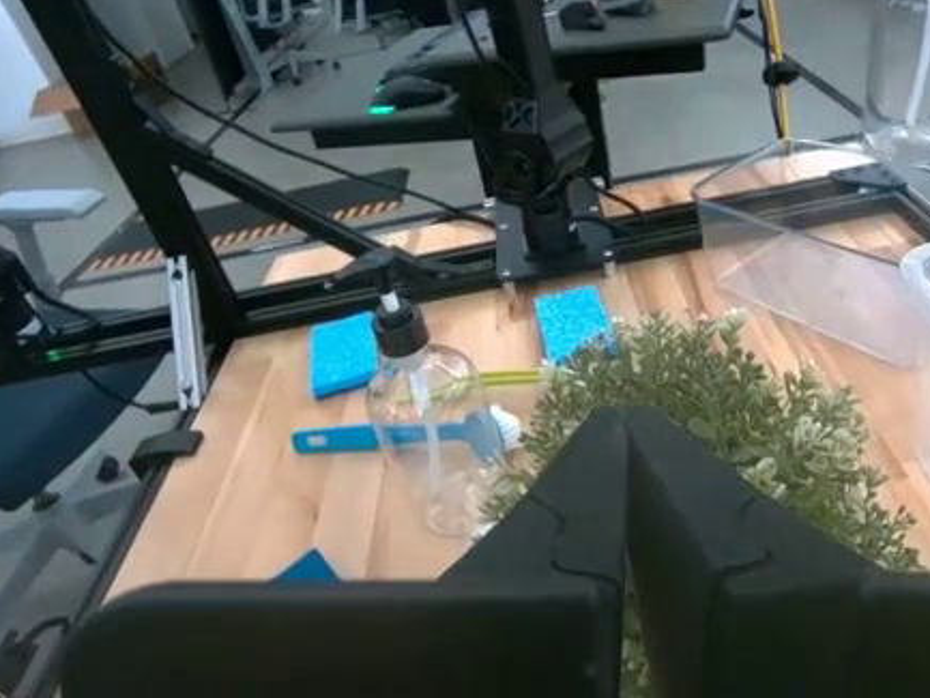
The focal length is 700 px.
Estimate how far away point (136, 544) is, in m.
0.531
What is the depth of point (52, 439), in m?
1.191
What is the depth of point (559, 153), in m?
0.662
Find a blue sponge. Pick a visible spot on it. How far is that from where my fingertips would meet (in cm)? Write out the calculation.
Where the fingertips would meet: pixel (626, 434), depth ≈ 10.9 cm
Blue sponge: pixel (572, 318), depth ≈ 65.0 cm
Ahead = object depth − fingertip depth = 65.0 − 10.9 = 54.1 cm
Right of the fingertips ≈ 0.2 cm
Down from the fingertips ≈ -1.6 cm
Distance = √(ahead² + right² + down²) = √(54.1² + 0.2² + (-1.6)²) = 54.1 cm
